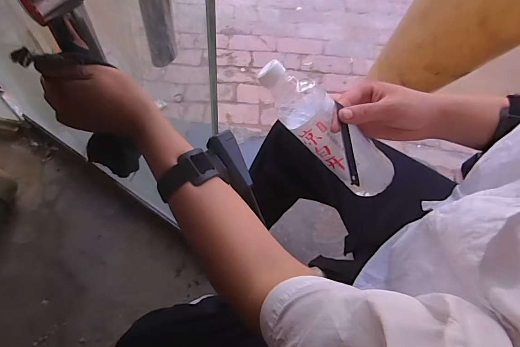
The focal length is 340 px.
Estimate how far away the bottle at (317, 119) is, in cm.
43.4
